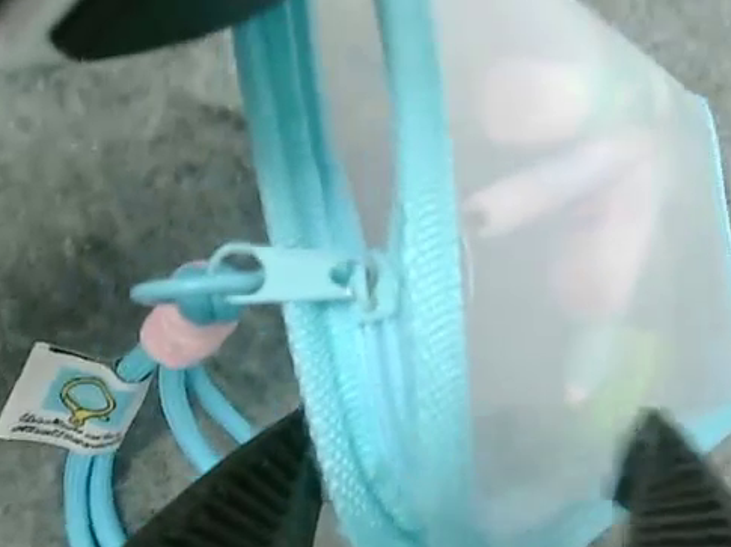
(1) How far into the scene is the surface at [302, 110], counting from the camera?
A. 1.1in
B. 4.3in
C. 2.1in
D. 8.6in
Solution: B
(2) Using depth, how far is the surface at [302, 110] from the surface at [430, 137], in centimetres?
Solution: 2.2cm.
